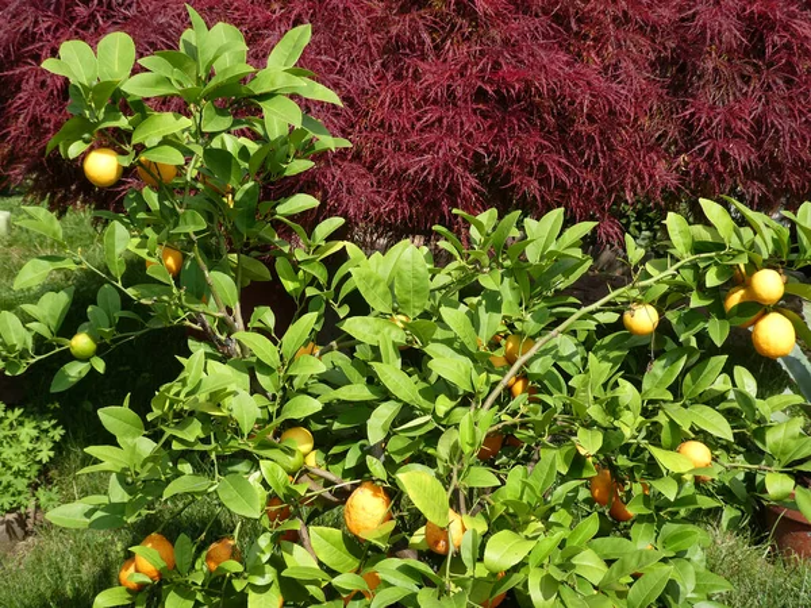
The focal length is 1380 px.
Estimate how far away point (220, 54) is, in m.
1.650
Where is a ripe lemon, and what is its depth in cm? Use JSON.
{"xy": [366, 508], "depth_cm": 163.6}
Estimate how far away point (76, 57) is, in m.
1.650
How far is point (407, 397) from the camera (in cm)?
162.3
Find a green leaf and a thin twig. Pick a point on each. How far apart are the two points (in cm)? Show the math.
Green leaf: pixel (411, 283), depth ≈ 169.3 cm
Thin twig: pixel (573, 319), depth ≈ 173.0 cm
Difference in the image plane ≈ 20.8 cm
Depth difference = 173.0 − 169.3 = 3.7 cm
Distance = √(difference in the image plane² + depth difference²) = √(20.8² + 3.7²) = 21.1 cm
